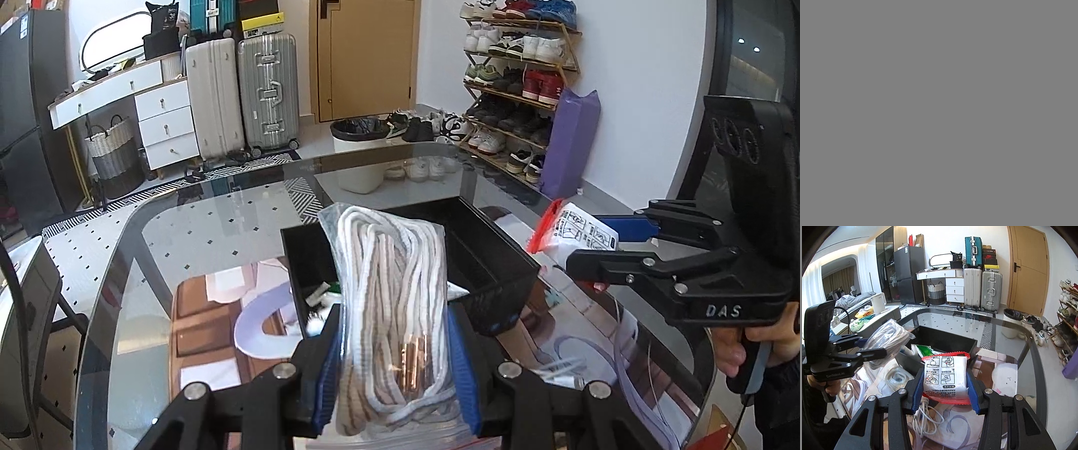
**Question:** depth check: the black box at (957,341) beyond the printed mat at (957,425)? Reply YES or NO.
**Answer:** YES

**Question:** The surface at (1018,283): more than 670 millimeters from the lens or not? Reply YES or NO.
**Answer:** YES

**Question:** What is the true 3D distance from the printed mat at (957,425) to the green-and-white packet at (925,349)? Answer in millimetres. No need to be exact. Leave out the unit.
**Answer:** 206

**Question:** For this image, determine the depth of the green-and-white packet at (925,349). Answer in millimetres. No need to be exact. Leave out the unit.
**Answer:** 286

